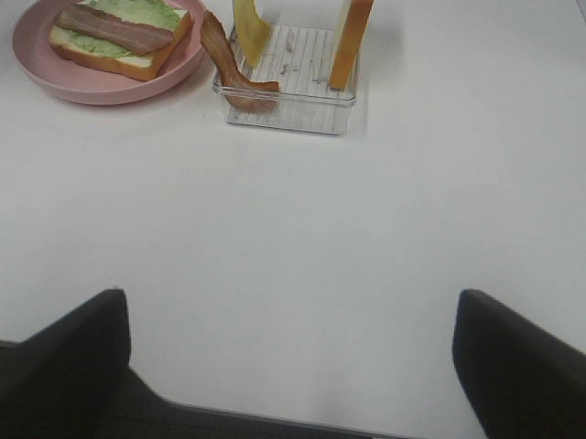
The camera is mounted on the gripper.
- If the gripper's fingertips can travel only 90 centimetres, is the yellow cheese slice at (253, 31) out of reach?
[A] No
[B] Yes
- A
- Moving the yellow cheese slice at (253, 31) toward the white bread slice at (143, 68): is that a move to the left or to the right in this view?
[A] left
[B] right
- A
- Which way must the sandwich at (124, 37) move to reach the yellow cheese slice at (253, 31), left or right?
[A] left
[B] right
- B
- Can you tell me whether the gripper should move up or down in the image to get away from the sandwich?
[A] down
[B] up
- A
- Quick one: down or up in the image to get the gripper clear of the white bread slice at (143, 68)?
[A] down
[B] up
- A
